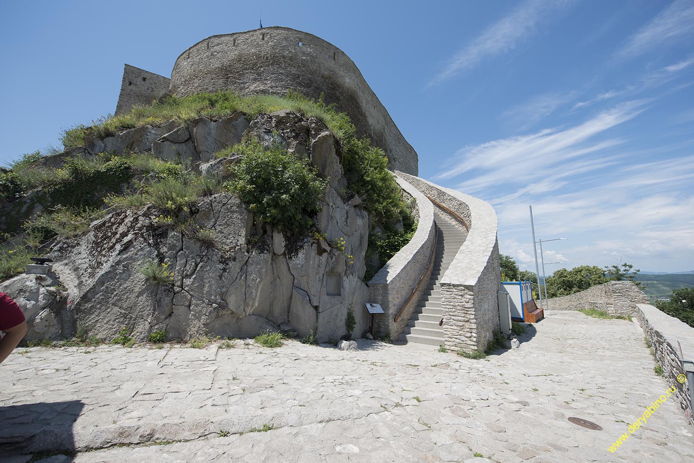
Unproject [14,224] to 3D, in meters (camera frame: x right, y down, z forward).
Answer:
(-8.71, -0.19, 8.04)

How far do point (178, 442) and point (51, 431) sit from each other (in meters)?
1.17

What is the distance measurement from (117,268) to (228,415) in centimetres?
470

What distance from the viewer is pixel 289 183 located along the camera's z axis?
7406mm

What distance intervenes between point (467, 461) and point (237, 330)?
516cm

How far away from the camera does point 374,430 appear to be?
3387mm

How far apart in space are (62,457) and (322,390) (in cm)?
273

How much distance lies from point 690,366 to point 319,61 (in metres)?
17.9

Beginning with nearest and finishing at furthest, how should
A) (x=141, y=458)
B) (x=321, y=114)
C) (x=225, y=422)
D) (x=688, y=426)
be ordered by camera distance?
1. (x=141, y=458)
2. (x=225, y=422)
3. (x=688, y=426)
4. (x=321, y=114)

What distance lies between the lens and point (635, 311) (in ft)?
48.6

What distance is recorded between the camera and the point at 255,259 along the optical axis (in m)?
7.11

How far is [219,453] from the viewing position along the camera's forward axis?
9.37 ft

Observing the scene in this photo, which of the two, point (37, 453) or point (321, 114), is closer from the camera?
point (37, 453)

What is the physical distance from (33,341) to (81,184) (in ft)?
15.6

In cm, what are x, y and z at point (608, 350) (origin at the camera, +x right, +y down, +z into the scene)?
(737, 335, 866)

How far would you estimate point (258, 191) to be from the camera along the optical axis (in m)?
7.34

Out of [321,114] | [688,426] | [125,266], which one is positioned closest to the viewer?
[688,426]

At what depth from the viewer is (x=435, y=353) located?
24.0 feet

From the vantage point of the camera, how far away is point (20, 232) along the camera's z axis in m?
7.85

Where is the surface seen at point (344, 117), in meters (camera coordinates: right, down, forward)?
(-0.10, -4.53, 12.16)

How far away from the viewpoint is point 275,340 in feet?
21.5

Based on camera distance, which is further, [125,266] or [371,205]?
[371,205]

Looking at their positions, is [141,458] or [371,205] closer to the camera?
[141,458]
